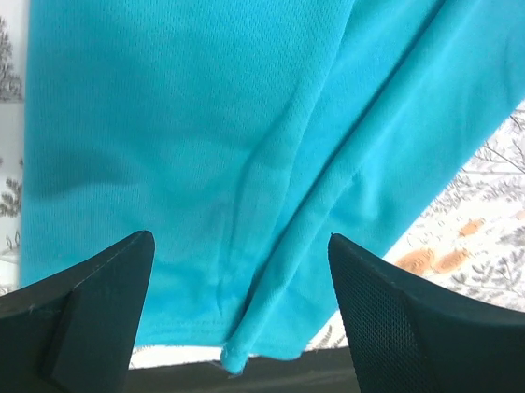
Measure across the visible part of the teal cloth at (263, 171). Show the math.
Real size: about 23.5 cm
Endpoints: (24, 171), (456, 171)
Size in the image = 456 - 24 = 432 px
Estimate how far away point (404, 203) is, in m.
0.227
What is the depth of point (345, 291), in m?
0.124
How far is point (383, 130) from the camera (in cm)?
18.8
